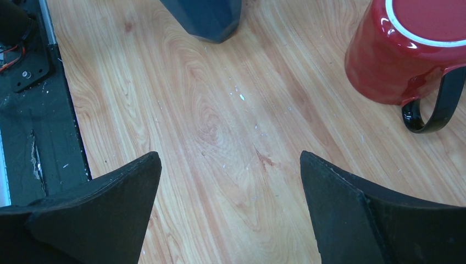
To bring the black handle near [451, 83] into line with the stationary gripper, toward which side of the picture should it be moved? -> left
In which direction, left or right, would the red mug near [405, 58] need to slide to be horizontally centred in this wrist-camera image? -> left
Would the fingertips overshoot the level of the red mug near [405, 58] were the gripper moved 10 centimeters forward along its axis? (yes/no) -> yes
